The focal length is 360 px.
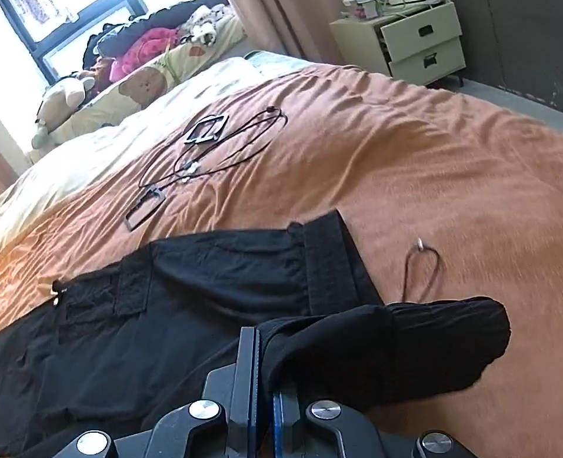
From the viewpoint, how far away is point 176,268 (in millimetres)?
400

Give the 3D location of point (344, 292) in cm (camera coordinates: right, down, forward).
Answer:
(5.0, 5.0, 29.2)

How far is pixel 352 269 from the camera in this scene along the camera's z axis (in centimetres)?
31.2

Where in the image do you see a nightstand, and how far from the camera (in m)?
(409, 37), 1.304 m

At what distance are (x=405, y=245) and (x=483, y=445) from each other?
0.603 feet

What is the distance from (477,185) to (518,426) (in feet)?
0.764

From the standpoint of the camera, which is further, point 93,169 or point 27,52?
point 27,52

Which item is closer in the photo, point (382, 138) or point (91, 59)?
point (382, 138)

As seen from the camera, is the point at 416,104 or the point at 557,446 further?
the point at 416,104

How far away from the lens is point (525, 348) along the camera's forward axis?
0.206m

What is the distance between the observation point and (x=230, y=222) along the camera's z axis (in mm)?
455

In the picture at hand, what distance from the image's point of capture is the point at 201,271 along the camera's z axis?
1.258ft

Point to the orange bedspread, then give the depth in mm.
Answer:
[533, 202], 286 mm

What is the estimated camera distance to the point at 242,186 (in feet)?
1.607

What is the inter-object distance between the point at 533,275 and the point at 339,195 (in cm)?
22.4

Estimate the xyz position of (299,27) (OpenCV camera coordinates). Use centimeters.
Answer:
(8.8, -92.0, 153.9)

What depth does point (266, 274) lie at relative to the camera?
1.137ft

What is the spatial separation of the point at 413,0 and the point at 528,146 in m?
1.361

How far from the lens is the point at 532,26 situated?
3.123 ft
